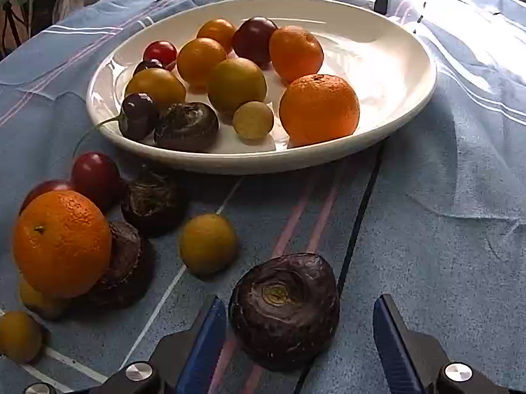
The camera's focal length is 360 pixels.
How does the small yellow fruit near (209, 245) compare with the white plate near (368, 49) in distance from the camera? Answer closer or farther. Closer
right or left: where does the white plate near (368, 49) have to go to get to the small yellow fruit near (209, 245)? Left
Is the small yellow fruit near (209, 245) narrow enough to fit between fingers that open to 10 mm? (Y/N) N
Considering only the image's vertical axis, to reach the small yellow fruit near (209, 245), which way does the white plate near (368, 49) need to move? Down
